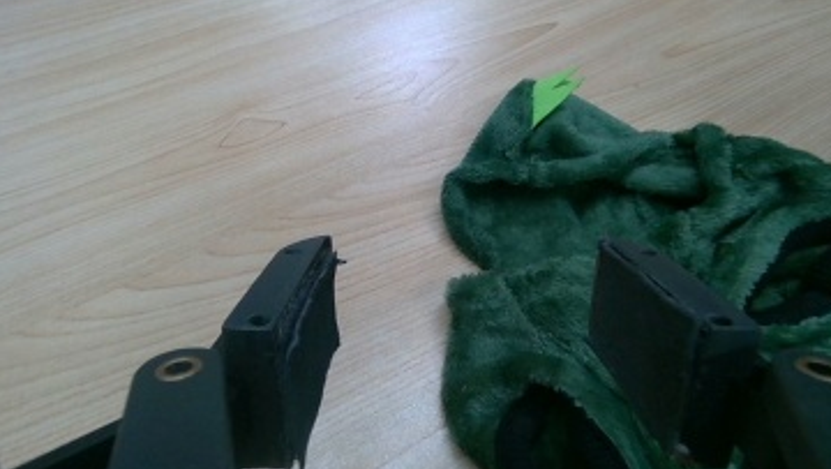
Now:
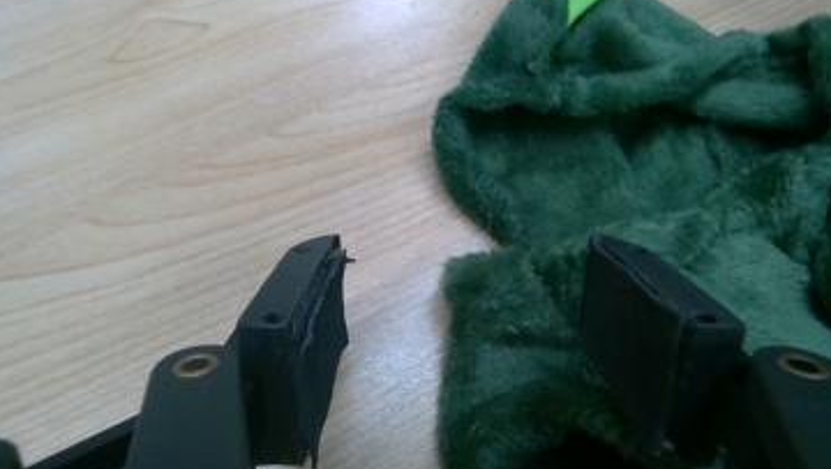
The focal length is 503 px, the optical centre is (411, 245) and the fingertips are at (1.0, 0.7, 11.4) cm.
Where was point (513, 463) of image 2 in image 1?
[490, 409]
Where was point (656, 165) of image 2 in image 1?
[599, 221]
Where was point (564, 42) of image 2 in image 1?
[529, 139]
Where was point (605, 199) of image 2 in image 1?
[560, 244]
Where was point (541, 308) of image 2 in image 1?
[510, 309]
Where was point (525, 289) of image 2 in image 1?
[500, 296]
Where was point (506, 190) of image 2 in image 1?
[491, 237]
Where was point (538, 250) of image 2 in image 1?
[509, 272]
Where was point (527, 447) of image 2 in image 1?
[500, 397]
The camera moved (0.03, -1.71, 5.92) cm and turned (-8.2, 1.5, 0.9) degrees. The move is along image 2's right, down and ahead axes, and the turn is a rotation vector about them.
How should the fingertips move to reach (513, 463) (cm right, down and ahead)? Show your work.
Same point in image 1: (490, 409)
Lens distortion: small
Without the rotation = (490, 409) rotated by (8.2, -1.5, -0.9) degrees = (476, 331)
Disparity in y = 331 − 463 = -132 px
Pixels from centre = 331 − 245 = 86 px
Depth = (focal length × move down − pixels from centre × move ahead) ÷ disparity = (503 × (-1.71) − 86 × 5.92) ÷ (-132) = (-860.13 − 509.12) ÷ (-132) = -1369.25 ÷ (-132) = 10.4 cm
Right of the camera = (x − centre x) × depth ÷ focal length = (513 − 411) × 10.4 ÷ 503 = 2.1 cm
Down from the camera = (y − centre y) × depth ÷ focal length = (463 − 245) × 10.4 ÷ 503 = 4.5 cm
Offset = (right, down, depth) − fingertips = (2.1, 4.5, 10.4) − (1.0, 0.7, 11.4) = (1.1, 3.8, -1.0) cm
Between the fingers? no
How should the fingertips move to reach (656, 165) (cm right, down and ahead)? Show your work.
Same point in image 1: (599, 221)
Lens distortion: small
Without the rotation = (599, 221) rotated by (8.2, -1.5, -0.9) degrees = (586, 146)
Disparity in x = 586 − 656 = -70 px
Pixels from centre = 586 − 411 = 175 px
Depth = (focal length × move right − pixels from centre × move ahead) ÷ disparity = (503 × 0.03 − 175 × 5.92) ÷ (-70) = (15.09 − 1036) ÷ (-70) = -1020.91 ÷ (-70) = 14.6 cm
Right of the camera = (x − centre x) × depth ÷ focal length = (656 − 411) × 14.6 ÷ 503 = 7.1 cm
Down from the camera = (y − centre y) × depth ÷ focal length = (165 − 245) × 14.6 ÷ 503 = -2.3 cm
Offset = (right, down, depth) − fingertips = (7.1, -2.3, 14.6) − (1.0, 0.7, 11.4) = (6.1, -3.0, 3.2) cm
Between the fingers? no
